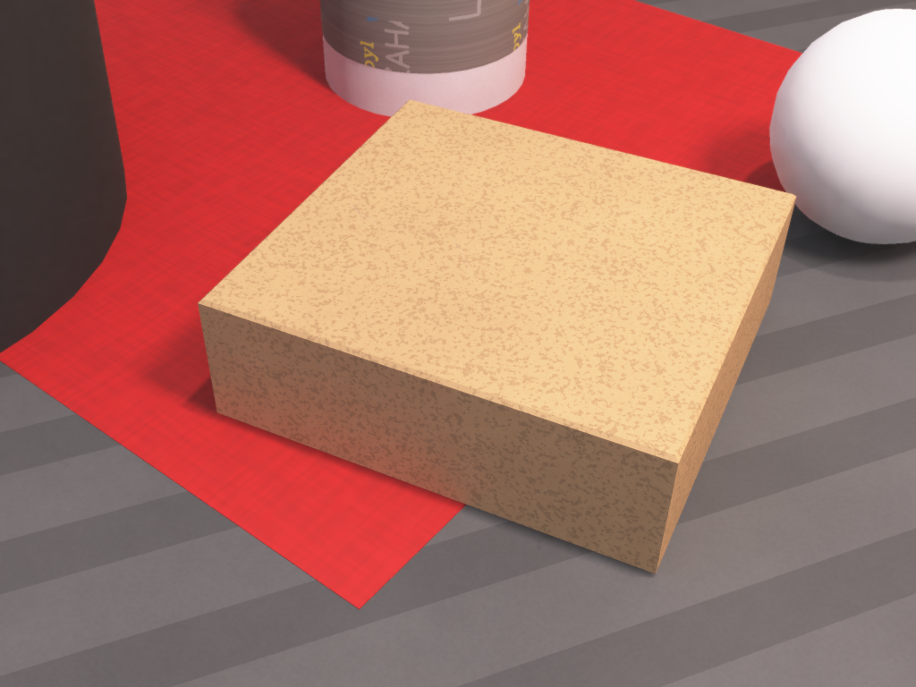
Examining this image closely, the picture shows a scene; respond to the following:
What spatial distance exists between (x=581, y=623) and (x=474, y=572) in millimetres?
22

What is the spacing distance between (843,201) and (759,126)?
0.08 meters

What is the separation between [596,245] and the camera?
0.766 ft

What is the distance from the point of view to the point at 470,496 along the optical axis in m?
0.22

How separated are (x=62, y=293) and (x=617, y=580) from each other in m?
0.15

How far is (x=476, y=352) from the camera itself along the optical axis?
0.681 ft

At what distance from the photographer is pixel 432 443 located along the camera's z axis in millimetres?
213

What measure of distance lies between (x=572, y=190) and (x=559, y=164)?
11 mm

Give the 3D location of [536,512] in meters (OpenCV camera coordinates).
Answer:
(0.015, 0.032, 0.212)

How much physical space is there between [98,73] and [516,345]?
13.2 centimetres

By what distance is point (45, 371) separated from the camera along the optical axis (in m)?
0.25

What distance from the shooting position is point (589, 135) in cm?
32.8

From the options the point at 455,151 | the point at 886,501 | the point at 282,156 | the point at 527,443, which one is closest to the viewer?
the point at 527,443

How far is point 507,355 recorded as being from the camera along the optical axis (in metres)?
0.21

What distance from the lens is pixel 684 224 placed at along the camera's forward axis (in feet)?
0.79

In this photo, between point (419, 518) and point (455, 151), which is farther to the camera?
point (455, 151)

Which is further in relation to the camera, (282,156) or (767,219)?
(282,156)

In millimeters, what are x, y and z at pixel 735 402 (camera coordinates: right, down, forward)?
(60, 13, 244)

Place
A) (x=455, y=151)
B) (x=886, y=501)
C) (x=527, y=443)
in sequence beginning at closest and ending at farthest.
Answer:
(x=527, y=443)
(x=886, y=501)
(x=455, y=151)

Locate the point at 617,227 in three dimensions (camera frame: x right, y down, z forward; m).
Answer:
(0.034, -0.025, 0.238)

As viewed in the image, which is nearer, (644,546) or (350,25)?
(644,546)

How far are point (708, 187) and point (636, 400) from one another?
7.3 centimetres

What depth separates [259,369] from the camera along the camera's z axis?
0.731 feet
